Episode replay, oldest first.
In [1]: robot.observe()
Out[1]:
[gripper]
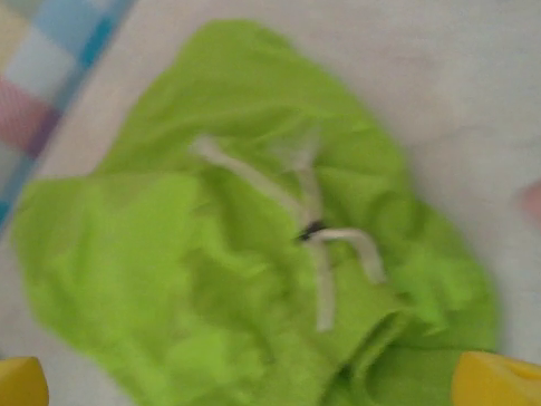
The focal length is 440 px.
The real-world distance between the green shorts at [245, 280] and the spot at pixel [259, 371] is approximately 7 centimetres.
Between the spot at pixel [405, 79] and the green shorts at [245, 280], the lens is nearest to the green shorts at [245, 280].
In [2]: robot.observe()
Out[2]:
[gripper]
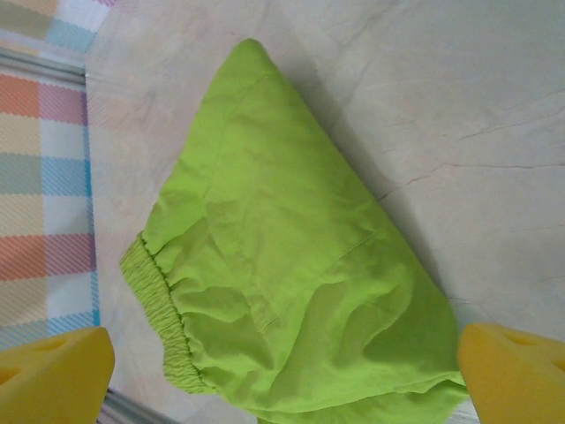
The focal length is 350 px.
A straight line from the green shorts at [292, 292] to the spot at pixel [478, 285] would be 11 centimetres long.
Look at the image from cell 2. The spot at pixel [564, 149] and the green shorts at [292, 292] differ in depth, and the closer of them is the spot at pixel [564, 149].
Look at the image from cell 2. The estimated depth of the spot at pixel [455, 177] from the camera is 21 centimetres.
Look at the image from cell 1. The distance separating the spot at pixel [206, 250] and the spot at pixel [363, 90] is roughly 21 centimetres.
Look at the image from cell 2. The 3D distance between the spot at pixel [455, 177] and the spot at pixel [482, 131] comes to 3 centimetres.
